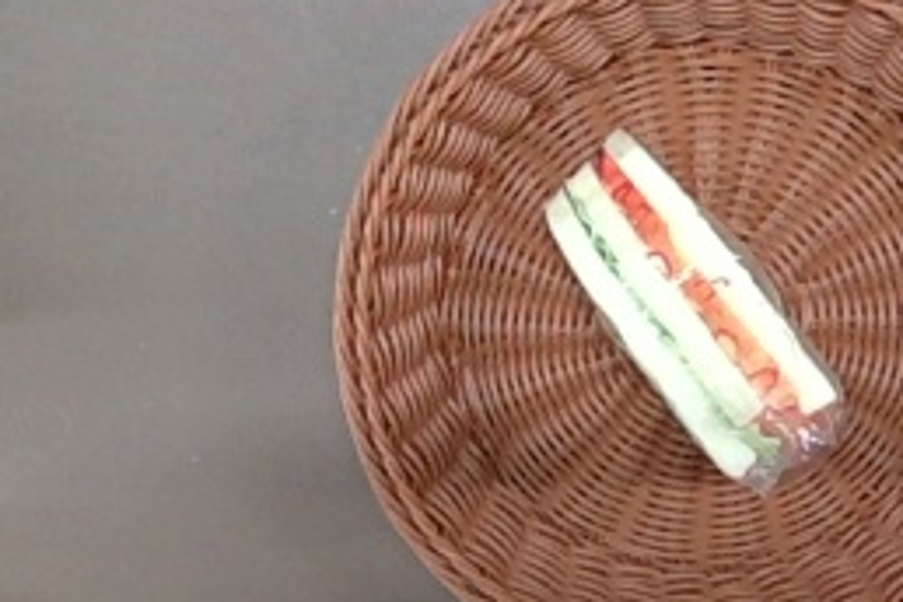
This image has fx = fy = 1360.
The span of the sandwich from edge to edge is 5.3 cm.
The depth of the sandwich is 48.4 cm.
